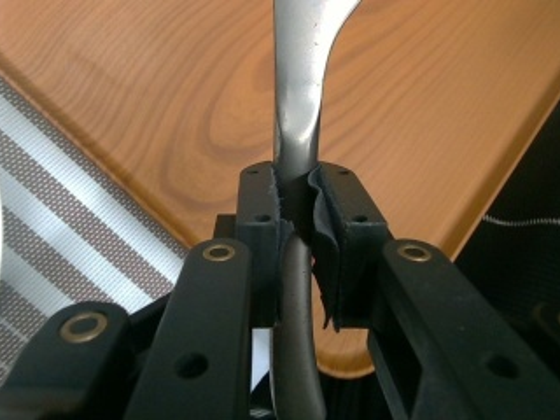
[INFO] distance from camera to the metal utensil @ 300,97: 9.1 centimetres.
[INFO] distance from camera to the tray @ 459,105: 25.4 centimetres.
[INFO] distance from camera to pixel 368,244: 7.9 centimetres.
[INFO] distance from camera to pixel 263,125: 20.5 centimetres.
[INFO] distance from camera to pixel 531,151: 28.3 centimetres.
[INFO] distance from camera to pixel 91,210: 17.2 centimetres.
